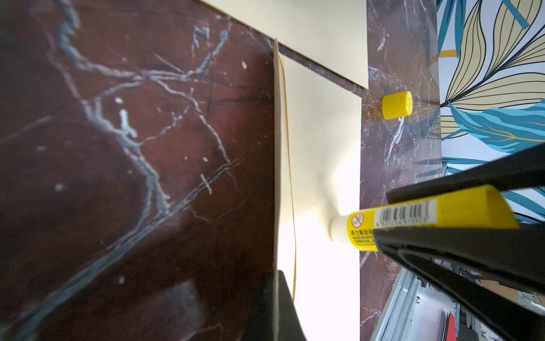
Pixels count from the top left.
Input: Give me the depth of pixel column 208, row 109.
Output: 3.3 inches.
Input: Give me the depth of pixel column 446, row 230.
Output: 3.1 inches.
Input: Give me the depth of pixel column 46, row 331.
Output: 2.1 inches.
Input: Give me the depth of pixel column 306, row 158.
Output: 5.1 inches.
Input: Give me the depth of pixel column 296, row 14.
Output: 4.8 inches.
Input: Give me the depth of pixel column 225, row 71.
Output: 3.5 inches.
